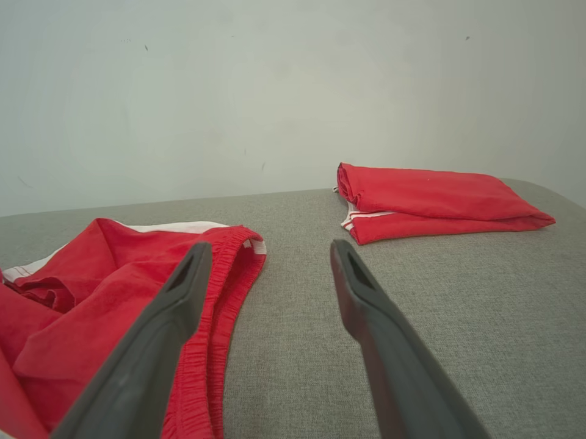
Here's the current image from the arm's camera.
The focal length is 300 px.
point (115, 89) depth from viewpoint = 545 millimeters
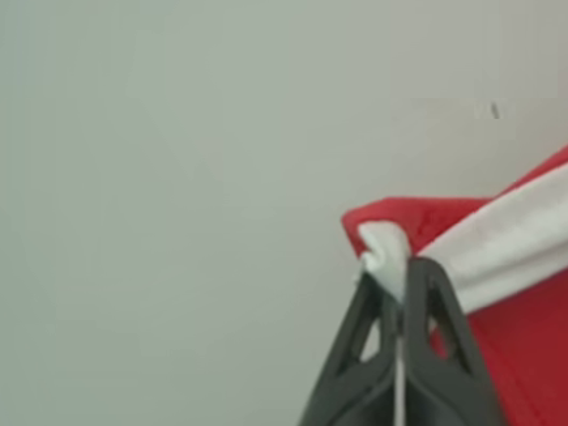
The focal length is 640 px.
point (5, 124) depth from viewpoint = 297 millimeters
